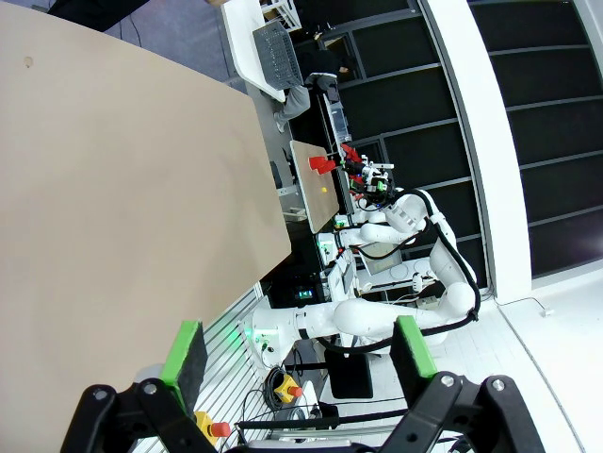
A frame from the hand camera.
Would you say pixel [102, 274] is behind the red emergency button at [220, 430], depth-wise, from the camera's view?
No.
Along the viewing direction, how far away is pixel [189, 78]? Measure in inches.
30.0
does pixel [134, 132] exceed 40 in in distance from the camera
No.
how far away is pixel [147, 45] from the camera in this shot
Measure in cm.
189.0
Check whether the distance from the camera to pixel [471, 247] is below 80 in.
No.
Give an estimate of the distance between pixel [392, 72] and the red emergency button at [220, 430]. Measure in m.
3.649
